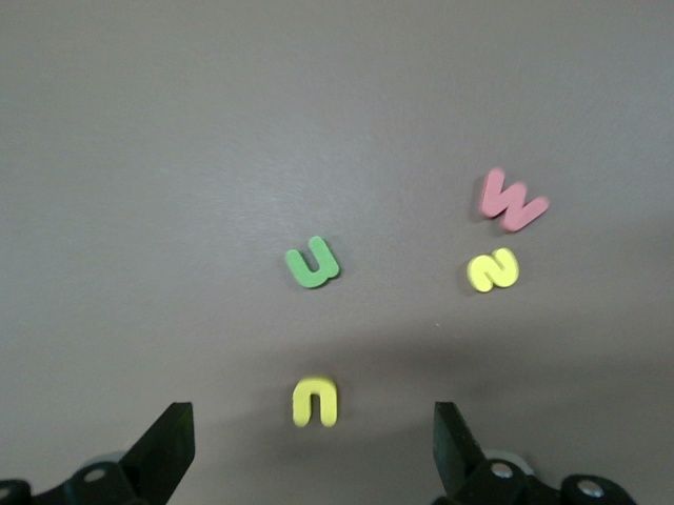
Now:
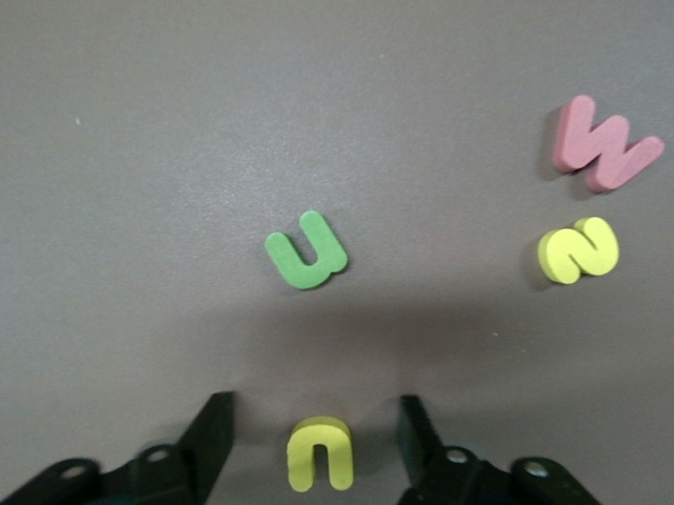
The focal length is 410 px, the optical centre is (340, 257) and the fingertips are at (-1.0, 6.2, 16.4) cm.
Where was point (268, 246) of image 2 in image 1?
[286, 258]
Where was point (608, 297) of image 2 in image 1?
[510, 301]
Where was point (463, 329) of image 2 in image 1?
[416, 321]
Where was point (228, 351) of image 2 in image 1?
[254, 330]
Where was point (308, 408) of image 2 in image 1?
[308, 370]
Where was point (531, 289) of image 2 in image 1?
[461, 295]
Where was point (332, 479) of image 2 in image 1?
[322, 418]
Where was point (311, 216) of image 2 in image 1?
[316, 239]
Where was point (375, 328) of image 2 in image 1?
[356, 317]
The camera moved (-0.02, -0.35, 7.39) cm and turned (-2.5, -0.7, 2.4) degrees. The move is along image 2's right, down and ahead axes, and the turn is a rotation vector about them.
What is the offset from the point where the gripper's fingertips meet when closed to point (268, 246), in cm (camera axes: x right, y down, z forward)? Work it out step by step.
Same point in image 1: (286, 258)
Lens distortion: small
With the camera's turn undone = (286, 258) rotated by (2.5, 0.7, -2.4) degrees = (291, 242)
Disparity in x = 291 - 268 = 23 px
Pixels from centre = 291 - 340 = -49 px
Depth = (focal length × move right - pixels from centre × move ahead) / disparity = (410 × (-0.02) - (-49) × 7.39) / 23 = (-8.2 - (-362.11)) / 23 = 353.91 / 23 = 15.4 cm
Right of the camera = (x - centre x) × depth / focal length = (268 - 340) × 15.4 / 410 = -2.7 cm
Down from the camera = (y - centre y) × depth / focal length = (246 - 257) × 15.4 / 410 = -0.4 cm
From the fingertips = (right, down, depth) - fingertips = (-2.7, -0.4, 15.4) - (-1.0, 6.2, 16.4) = (-1.7, -6.6, -1.0) cm
Between the fingers? no
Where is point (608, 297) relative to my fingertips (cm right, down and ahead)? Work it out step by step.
Same point in image 1: (510, 301)
Lens distortion: small
With the camera's turn undone = (510, 301) rotated by (2.5, 0.7, -2.4) degrees = (517, 276)
Disparity in x = 517 - 608 = -91 px
Pixels from centre = 517 - 340 = 177 px
Depth = (focal length × move right - pixels from centre × move ahead) / disparity = (410 × (-0.02) - 177 × 7.39) / (-91) = (-8.2 - 1308.03) / (-91) = -1316.23 / (-91) = 14.5 cm
Right of the camera = (x - centre x) × depth / focal length = (608 - 340) × 14.5 / 410 = 9.5 cm
Down from the camera = (y - centre y) × depth / focal length = (297 - 257) × 14.5 / 410 = 1.4 cm
From the fingertips = (right, down, depth) - fingertips = (9.5, 1.4, 14.5) - (-1.0, 6.2, 16.4) = (10.5, -4.8, -1.9) cm
Between the fingers? no
